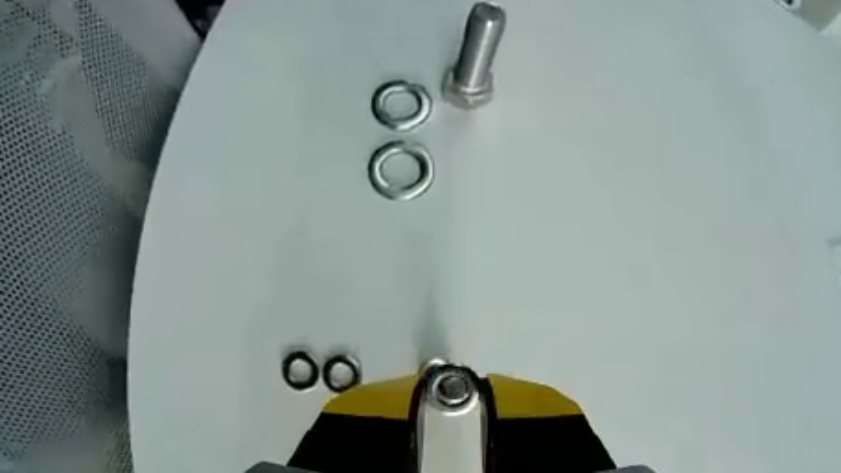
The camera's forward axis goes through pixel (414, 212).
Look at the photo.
Question: The camera defines the axes x right, y down, z forward. What's the position of the small washer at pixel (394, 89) relative to it in meters?
Answer: (-0.027, -0.069, 0.229)

